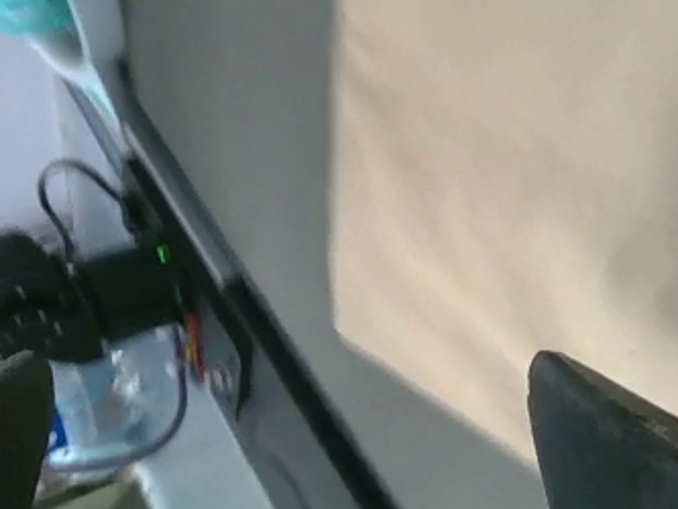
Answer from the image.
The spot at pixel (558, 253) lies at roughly 18 cm from the camera.
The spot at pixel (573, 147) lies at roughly 18 cm from the camera.
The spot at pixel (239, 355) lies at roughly 47 cm from the camera.
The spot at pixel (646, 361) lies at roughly 18 cm from the camera.
